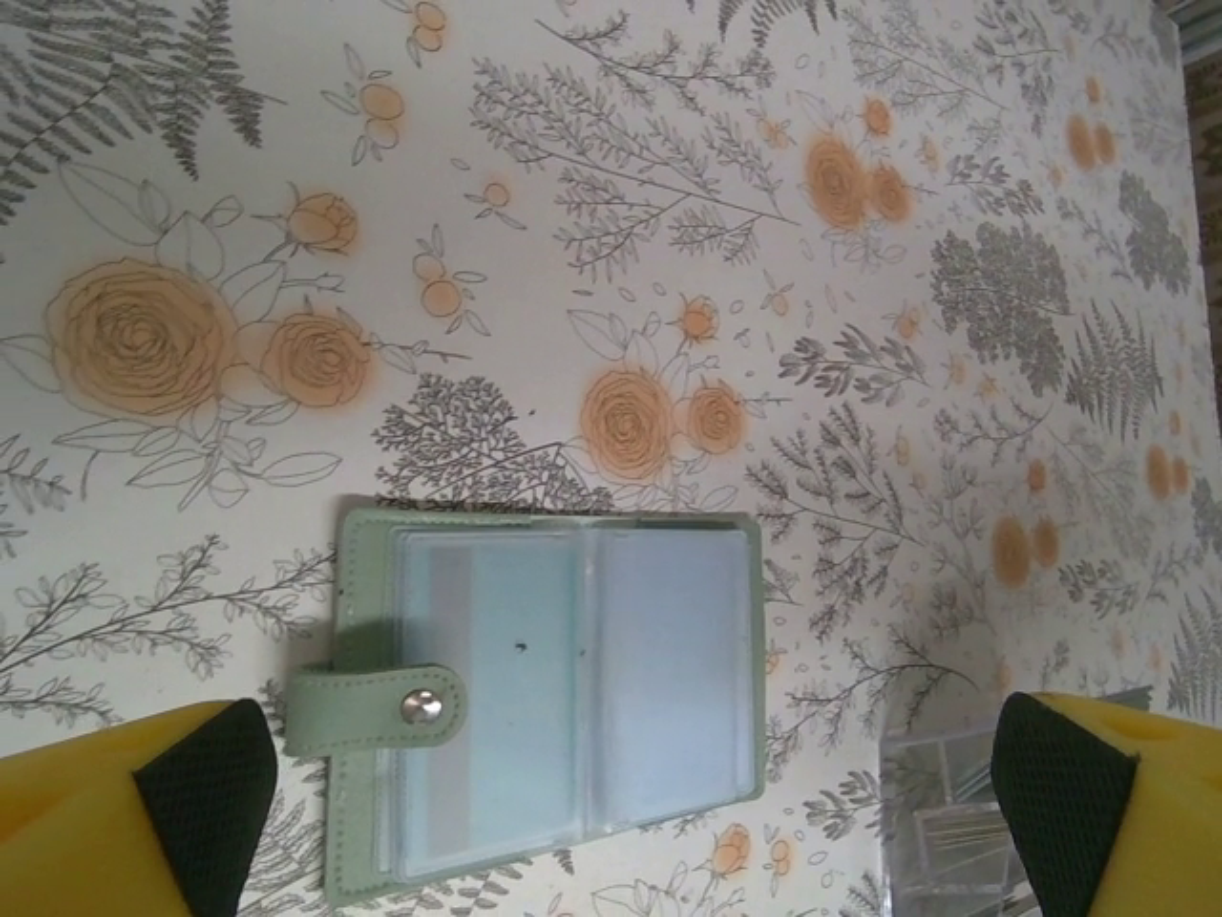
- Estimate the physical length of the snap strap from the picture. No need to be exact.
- 0.04 m
